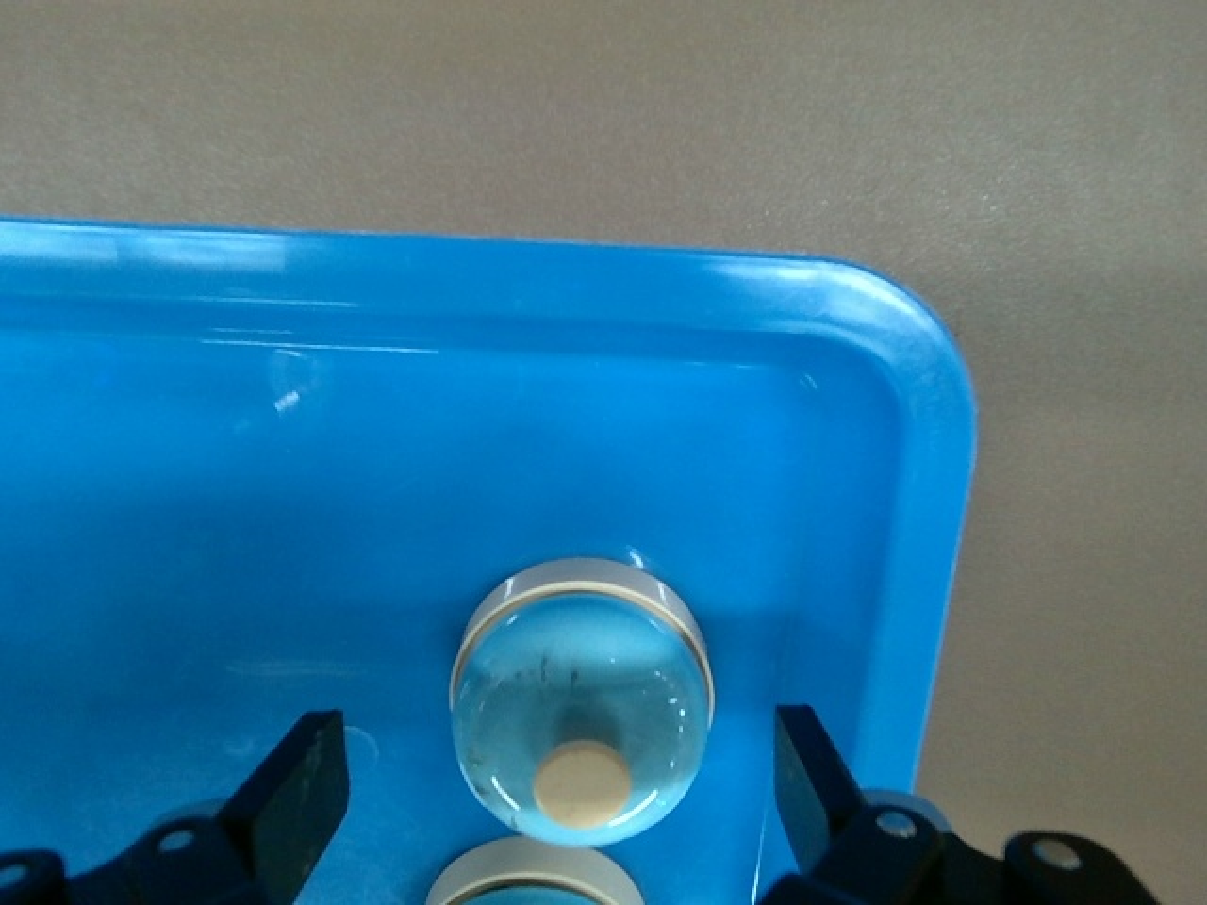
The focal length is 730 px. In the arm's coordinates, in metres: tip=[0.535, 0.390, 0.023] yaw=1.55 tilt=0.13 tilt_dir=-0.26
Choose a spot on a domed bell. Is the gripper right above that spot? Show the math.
Domed bell: pixel (581, 696)
Spot straight below the gripper: (559, 721)
Error right in the image ≈ 0.006 m
Error up in the image ≈ 0.012 m
Image right, in the arm's axes = (cos(yaw), sin(yaw)) = (cos(1.55), sin(1.55)) = (0.021, 1.000)
Image up, in the arm's axes = (-sin(yaw), cos(yaw)) = (-1.000, 0.021)
Move = error right * image right + error up * image up = 0.006 * (0.021, 1.000) + 0.012 * (-1.000, 0.021) = (-0.012, 0.006) m
Target = tip + move = (0.535, 0.390) + (-0.012, 0.006) = (0.523, 0.396) m
Distance to move = sqrt((-0.012)^2 + 0.006^2) = 0.013 m
Lined up (within 0.02 m)? 0.013 < 0.02, so yes
